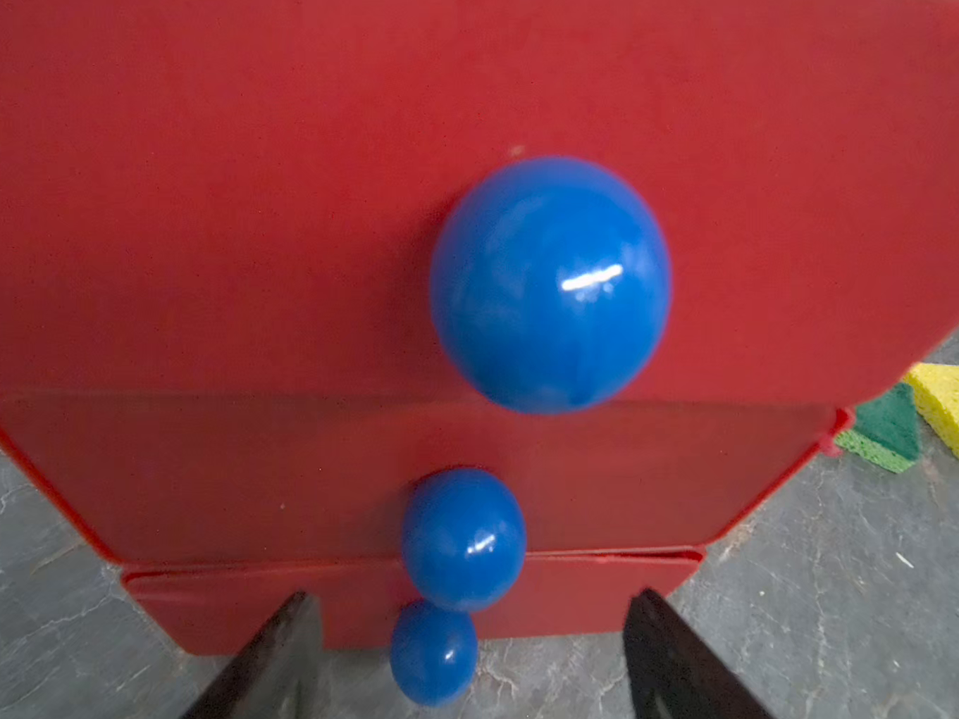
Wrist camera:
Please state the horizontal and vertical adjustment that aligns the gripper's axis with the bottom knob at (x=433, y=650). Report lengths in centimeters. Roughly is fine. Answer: Left by 1 cm / down by 6 cm.
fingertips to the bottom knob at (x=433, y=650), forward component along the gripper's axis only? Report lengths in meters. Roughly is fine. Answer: 0.03 m.
